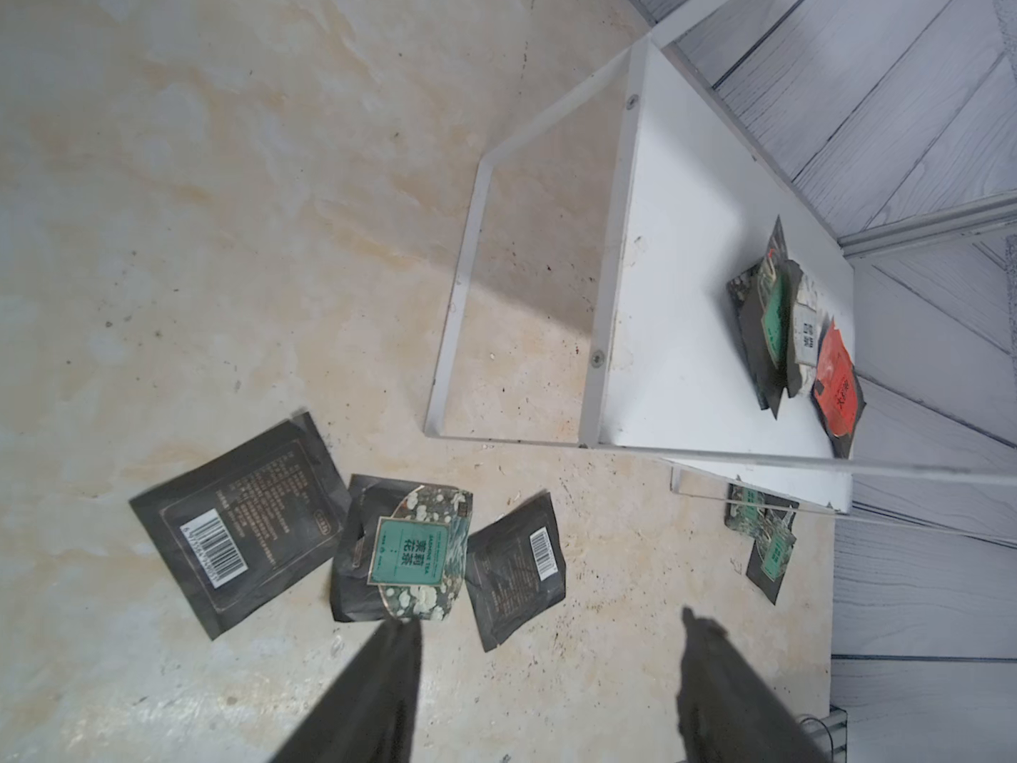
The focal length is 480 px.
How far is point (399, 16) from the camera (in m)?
0.337
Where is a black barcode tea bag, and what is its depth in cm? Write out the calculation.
Pixel: (243, 523)
Endpoints: (218, 458), (292, 583)
Apparent size = sqrt((292 - 218)^2 + (583 - 458)^2) = 145 px
Real size: about 7.7 cm
Distance from the camera = focal length * real size / apparent size = 480 * 7.7 / 145 = 25.5 cm
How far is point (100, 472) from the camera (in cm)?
22.4
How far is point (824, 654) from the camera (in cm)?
69.3
